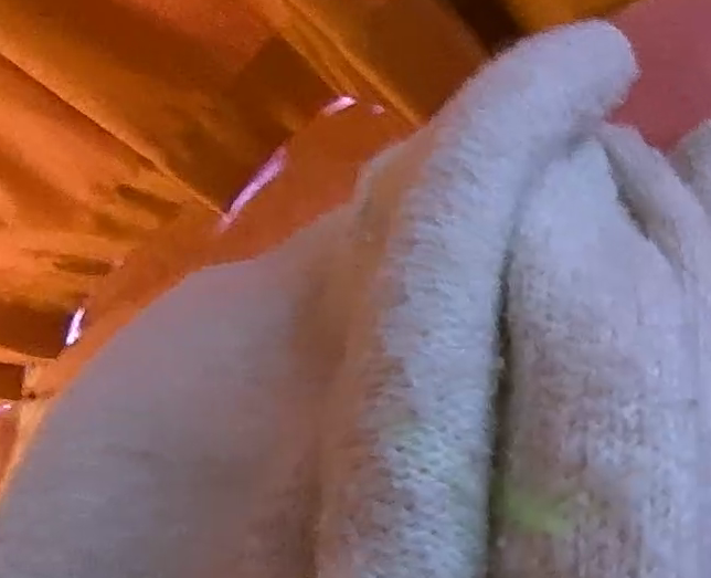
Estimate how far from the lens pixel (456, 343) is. I'd estimate 8.7 centimetres.
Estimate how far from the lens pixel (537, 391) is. I'd estimate 8.1 centimetres.
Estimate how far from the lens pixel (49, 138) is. I'd estimate 45.0 centimetres.
